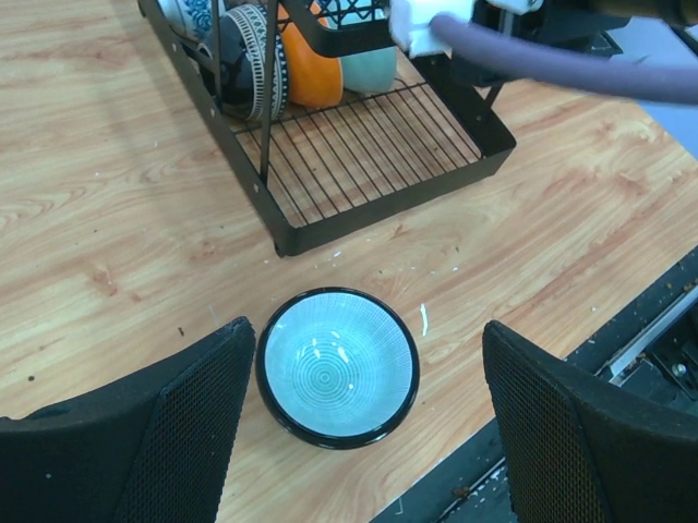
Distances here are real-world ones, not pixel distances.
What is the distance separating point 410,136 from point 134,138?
307mm

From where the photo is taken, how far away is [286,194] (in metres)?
0.495

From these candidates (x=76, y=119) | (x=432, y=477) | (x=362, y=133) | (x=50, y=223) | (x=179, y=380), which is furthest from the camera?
(x=362, y=133)

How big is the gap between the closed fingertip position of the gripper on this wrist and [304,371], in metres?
0.245

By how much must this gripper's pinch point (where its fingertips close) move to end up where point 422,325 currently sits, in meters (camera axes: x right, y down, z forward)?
(0.066, 0.042, 0.304)

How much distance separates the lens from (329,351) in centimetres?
39.1

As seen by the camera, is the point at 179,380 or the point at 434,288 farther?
the point at 434,288

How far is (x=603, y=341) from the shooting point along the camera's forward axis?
0.494 meters

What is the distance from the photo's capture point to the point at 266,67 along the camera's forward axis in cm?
35.5

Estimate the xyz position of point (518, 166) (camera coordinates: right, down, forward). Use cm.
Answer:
(21.6, -12.1, 59.1)

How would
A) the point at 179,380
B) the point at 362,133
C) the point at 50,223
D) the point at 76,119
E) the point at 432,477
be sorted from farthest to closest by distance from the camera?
the point at 362,133 > the point at 76,119 > the point at 50,223 > the point at 432,477 > the point at 179,380

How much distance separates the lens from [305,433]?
31.6cm

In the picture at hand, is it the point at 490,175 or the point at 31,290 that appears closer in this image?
the point at 31,290

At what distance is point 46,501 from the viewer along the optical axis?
0.195 feet

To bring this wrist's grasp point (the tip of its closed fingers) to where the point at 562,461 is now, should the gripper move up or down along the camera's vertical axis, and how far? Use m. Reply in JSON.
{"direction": "down", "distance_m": 0.017}

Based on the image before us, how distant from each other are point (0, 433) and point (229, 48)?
1.480 feet

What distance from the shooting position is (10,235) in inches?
16.28

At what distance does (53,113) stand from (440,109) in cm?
43.7

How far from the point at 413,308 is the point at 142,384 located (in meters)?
0.383

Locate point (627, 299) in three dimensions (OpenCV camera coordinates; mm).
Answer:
(319, 43, 522)

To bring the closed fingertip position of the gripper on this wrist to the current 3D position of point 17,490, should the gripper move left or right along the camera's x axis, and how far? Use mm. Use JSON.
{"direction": "left", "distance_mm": 45}

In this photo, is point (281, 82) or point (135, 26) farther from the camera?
point (135, 26)

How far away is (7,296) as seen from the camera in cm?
38.8

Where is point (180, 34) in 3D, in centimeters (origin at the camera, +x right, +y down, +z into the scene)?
(-18.6, -25.2, 52.9)

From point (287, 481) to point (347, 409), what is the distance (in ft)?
0.239

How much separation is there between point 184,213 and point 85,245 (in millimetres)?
89

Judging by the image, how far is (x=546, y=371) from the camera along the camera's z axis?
0.097 meters
